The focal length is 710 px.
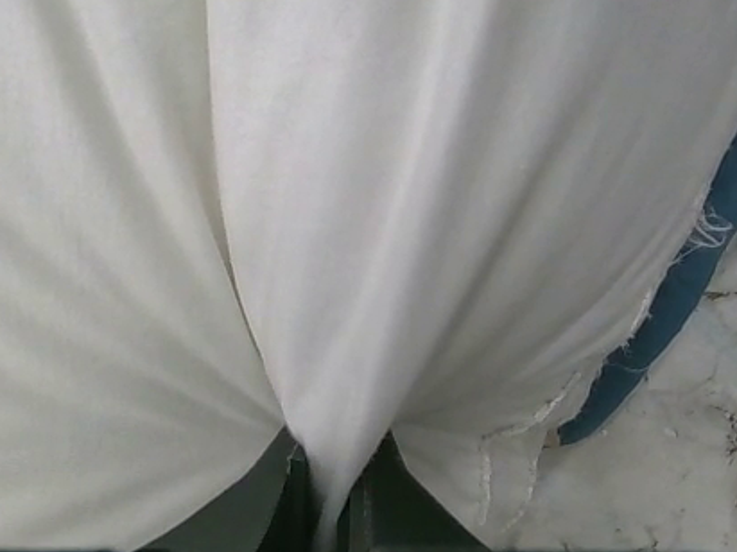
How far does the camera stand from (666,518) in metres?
0.253

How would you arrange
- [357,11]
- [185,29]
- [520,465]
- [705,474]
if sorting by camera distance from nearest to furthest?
[357,11] → [185,29] → [520,465] → [705,474]

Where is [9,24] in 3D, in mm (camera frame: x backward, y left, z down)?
(-117, 58, -41)

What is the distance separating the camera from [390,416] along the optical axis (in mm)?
106

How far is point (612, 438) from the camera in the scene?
0.862 feet

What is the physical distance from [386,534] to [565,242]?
58 mm

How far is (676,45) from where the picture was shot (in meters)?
0.114

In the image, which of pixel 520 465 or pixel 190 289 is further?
pixel 520 465

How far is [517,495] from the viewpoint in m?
0.151

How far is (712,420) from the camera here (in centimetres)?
25.1

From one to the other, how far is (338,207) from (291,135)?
12mm

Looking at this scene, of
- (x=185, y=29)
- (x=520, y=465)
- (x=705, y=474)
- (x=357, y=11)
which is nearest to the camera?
(x=357, y=11)

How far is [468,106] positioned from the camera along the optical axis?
96mm

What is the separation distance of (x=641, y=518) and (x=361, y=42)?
0.745ft

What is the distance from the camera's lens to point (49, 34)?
0.384 feet

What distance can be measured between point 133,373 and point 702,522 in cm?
21.9

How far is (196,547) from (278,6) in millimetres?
70

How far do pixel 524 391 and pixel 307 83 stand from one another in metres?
0.075

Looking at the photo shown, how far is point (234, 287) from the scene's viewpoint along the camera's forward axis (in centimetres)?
11.6

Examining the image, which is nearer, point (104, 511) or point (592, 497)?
point (104, 511)

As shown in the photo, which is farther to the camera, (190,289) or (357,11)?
(190,289)

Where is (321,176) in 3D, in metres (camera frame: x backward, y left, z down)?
(-0.100, 0.006, -0.014)

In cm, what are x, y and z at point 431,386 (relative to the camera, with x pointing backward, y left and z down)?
(-11.6, -1.0, 1.8)
